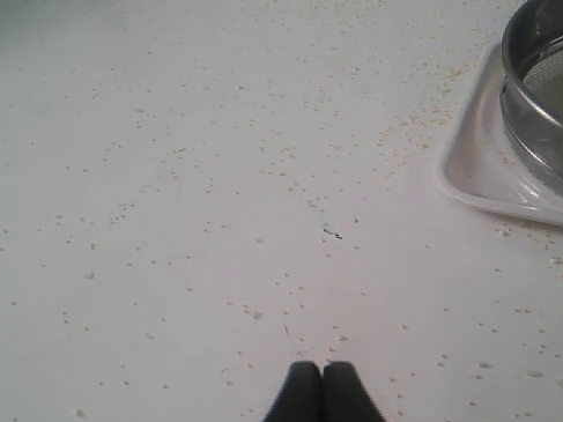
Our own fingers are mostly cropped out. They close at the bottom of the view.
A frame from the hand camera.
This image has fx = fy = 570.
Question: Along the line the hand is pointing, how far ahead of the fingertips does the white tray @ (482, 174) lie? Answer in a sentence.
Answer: It's 23.8 cm.

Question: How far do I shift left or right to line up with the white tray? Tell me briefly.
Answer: Around 10.1 cm to the right.

